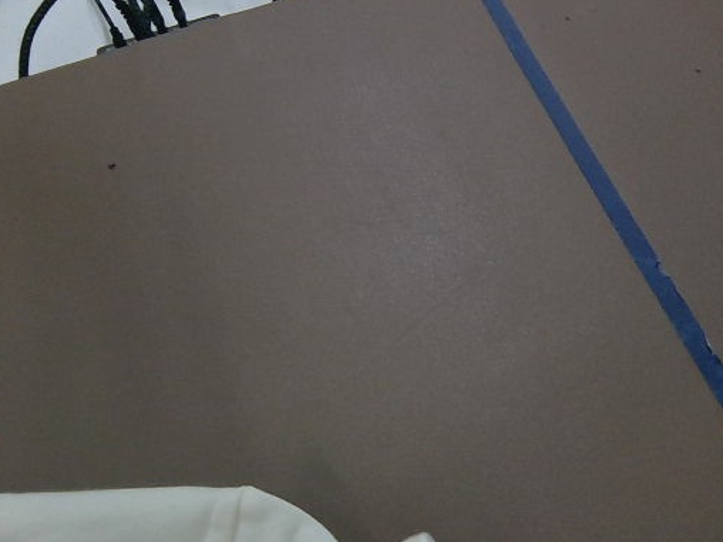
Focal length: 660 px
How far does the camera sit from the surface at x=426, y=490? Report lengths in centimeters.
24.6
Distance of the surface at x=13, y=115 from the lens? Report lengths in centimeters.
35.6
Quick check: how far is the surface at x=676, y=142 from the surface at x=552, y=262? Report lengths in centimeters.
9.1
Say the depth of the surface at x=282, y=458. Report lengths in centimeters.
25.7
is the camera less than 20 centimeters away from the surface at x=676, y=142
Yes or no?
no
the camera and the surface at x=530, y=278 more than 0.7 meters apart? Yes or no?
no
